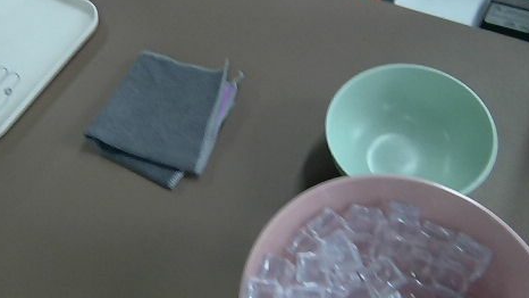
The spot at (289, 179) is 0 centimetres above the table.
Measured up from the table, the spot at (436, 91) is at 3 centimetres.
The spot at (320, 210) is 6 centimetres above the table.
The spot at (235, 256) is 0 centimetres above the table.
